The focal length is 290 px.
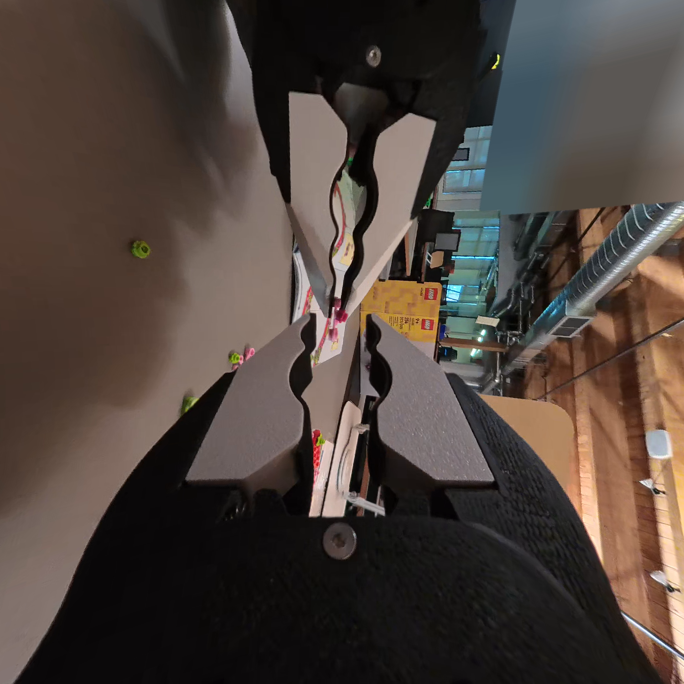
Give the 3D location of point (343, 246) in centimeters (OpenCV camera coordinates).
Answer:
(0.2, -12.0, 36.1)

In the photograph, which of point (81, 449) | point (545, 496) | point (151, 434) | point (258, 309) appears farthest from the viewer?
point (258, 309)

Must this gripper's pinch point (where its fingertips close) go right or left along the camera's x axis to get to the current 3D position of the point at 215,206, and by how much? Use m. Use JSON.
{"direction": "left", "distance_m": 0.077}

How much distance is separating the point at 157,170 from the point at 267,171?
100 mm

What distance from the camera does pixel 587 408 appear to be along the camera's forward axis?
3.967 metres

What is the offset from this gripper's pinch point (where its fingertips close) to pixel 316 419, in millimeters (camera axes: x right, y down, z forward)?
(-34, 117, 232)

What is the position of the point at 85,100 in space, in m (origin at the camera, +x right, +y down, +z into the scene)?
(-0.097, -0.091, 0.108)

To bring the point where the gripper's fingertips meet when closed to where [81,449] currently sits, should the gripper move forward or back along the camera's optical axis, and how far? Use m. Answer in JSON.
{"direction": "back", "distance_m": 0.033}

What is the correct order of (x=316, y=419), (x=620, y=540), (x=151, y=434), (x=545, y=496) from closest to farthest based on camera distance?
(x=545, y=496) < (x=151, y=434) < (x=316, y=419) < (x=620, y=540)

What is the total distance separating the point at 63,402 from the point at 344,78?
0.566 ft

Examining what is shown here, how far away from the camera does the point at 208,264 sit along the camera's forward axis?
17.6 cm

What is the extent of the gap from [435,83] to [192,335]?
0.171 metres

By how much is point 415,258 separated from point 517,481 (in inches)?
202.39

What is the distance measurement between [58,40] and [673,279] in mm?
4851

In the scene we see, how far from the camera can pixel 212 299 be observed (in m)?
0.181

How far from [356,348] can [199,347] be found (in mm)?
394

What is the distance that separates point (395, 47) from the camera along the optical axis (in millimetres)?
109

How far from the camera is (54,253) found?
105 mm

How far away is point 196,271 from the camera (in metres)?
0.167

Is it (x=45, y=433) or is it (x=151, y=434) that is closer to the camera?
(x=45, y=433)

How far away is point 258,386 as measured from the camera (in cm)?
9.0

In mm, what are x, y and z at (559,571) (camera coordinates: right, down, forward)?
(37, 40, 49)

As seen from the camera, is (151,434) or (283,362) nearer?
(283,362)

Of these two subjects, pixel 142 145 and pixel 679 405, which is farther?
pixel 679 405

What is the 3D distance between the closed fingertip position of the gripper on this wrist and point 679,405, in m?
4.124

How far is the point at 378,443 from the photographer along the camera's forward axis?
7.2cm

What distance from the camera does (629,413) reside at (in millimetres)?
3710
